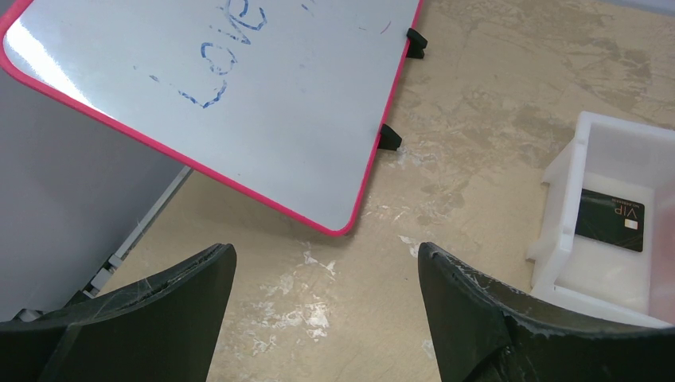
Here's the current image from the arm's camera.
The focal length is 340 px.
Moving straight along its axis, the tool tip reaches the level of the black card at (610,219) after 13 centimeters.
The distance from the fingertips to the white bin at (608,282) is 32 centimeters.
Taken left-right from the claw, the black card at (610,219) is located 28 centimeters to the right.
